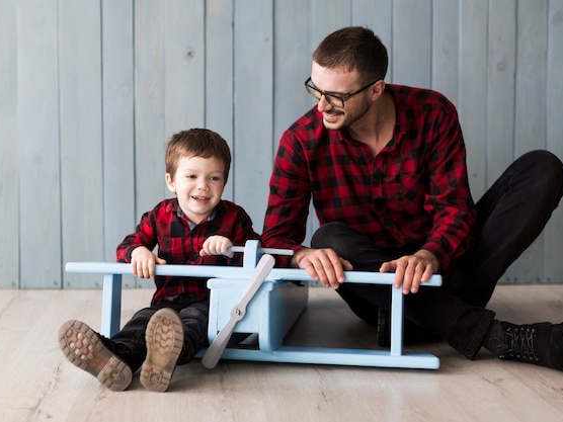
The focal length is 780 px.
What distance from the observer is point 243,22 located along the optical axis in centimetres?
257

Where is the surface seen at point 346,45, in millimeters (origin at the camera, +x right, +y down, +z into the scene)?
(147, -373, 1749)

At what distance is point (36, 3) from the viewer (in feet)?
8.33

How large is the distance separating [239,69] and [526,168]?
1084mm

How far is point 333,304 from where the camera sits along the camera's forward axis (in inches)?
95.5

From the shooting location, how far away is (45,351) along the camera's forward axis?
1786 mm

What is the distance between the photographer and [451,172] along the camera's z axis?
1.83 m

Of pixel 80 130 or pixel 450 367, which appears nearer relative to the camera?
pixel 450 367

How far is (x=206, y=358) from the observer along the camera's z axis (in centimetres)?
160

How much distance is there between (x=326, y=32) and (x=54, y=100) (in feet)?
3.03

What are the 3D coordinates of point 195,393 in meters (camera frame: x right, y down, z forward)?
(-0.16, 0.34, 1.46)

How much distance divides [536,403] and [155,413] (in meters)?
0.67

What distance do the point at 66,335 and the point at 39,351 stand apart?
1.35 feet

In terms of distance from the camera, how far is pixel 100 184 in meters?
2.59

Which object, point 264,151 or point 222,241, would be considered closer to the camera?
point 222,241

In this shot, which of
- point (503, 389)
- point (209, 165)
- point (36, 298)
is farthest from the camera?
point (36, 298)

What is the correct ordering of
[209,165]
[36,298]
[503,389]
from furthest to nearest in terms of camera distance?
[36,298]
[209,165]
[503,389]

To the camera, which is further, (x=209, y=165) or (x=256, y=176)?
(x=256, y=176)

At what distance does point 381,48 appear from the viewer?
1.80m

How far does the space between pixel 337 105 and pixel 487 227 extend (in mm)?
463

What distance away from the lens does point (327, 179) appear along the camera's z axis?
1895 millimetres

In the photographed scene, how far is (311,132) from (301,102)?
0.75m

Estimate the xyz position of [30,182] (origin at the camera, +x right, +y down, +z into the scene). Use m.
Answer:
(-0.83, -0.09, 2.58)
